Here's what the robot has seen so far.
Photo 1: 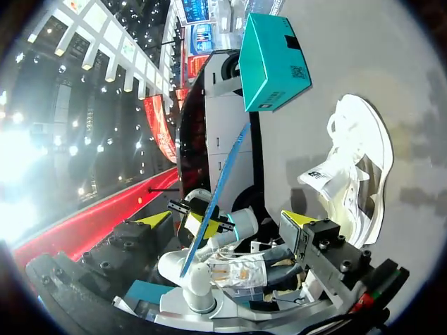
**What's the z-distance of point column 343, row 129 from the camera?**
About 0.17 metres from the camera.

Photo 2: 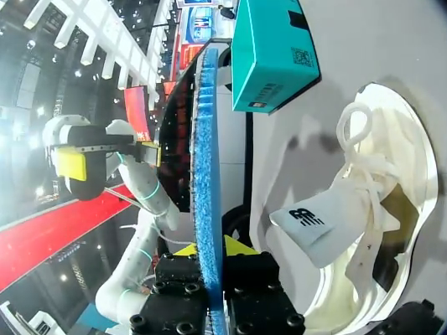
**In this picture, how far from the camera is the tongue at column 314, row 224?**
Its depth is about 0.10 metres.

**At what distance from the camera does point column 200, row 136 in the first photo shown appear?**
It's about 2.61 metres away.

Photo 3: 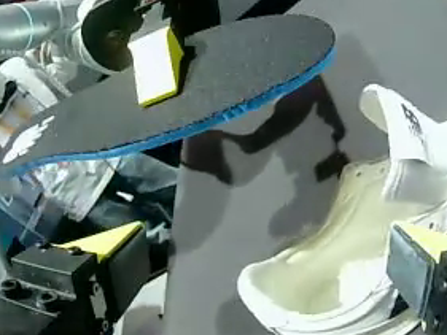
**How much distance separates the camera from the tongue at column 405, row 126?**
Approximately 0.14 metres.

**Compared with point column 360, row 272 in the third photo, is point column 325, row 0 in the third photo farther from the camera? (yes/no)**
yes

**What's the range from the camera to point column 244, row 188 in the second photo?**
About 2.61 metres.

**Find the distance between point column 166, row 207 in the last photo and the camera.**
I'd say 1.49 metres.

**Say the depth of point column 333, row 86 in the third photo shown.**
Depth: 0.49 metres.

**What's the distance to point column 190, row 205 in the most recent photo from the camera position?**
Somewhere near 0.61 metres.

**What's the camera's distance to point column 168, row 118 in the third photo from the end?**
5.64 metres.

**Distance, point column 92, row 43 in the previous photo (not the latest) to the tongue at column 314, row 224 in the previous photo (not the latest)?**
6.66 metres

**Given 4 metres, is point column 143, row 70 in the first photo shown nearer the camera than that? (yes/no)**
no

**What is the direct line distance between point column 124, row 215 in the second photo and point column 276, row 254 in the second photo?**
Around 6.46 metres.

